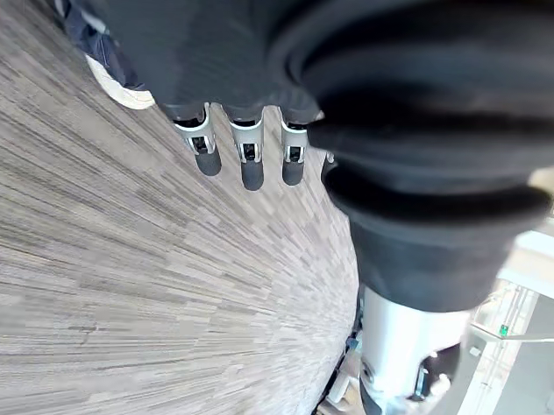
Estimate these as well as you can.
(1) Where along the depth axis is the point at (204,302), counting from the camera? Roughly is fine.
Solution: 1144 mm, roughly.
(2) what depth is the point at (4,167) at
Roughly is fine.
Solution: About 488 mm from the camera.
(3) dist the point at (4,167) to the point at (426,371)? Roughly is fine.
Solution: Looks like 688 mm.
(4) For this photo, is the point at (426,371) or the point at (95,349) closer to the camera?
Solution: The point at (426,371).
(5) How far does the point at (214,187) lie from the point of view of this shot? Roughly is fine.
Solution: It's roughly 923 mm from the lens.
(6) i need the depth for the point at (227,168)
Roughly is fine.
Solution: 941 mm or so.
(7) Please give distance of the point at (95,349) from the point at (227,168). Roughly is fine.
Solution: About 686 mm, straight-line.
(8) Can you tell how far the point at (121,317) is from the camera? Roughly is fine.
Solution: Around 815 mm.
